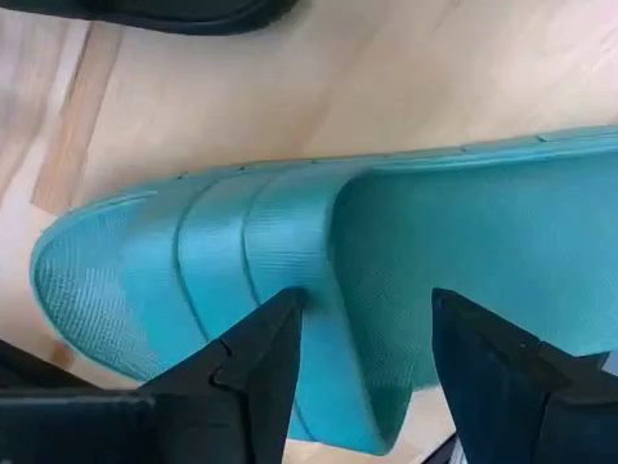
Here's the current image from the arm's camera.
Query: The sage green slide seen at x=525, y=232 — how much sideways and how much up or down to line up? Report lengths in centimetres.
Result: right 6.3, then up 0.2
Query: How far does the hand need to go straight ahead to be even with the sage green slide seen at x=525, y=232? Report lengths in centimetres.
Result: 5.5
